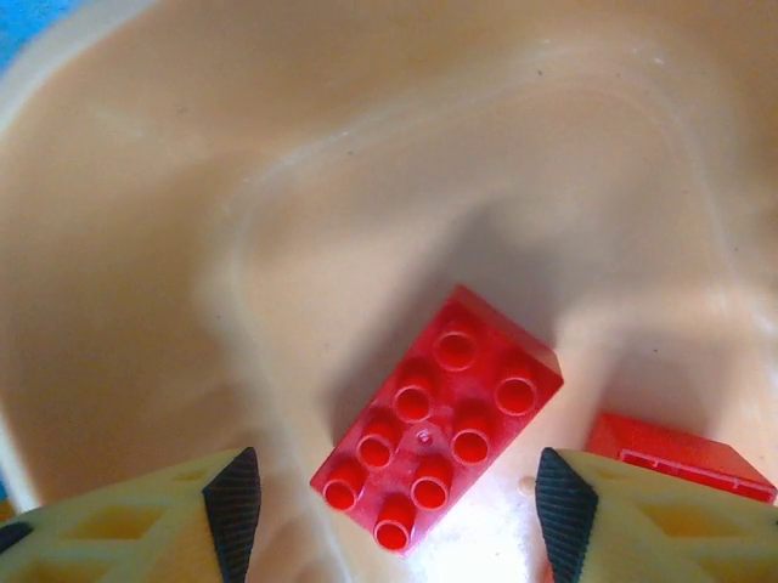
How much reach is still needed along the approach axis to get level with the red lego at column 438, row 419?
about 21 mm
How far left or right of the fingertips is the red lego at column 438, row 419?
10 mm to the right
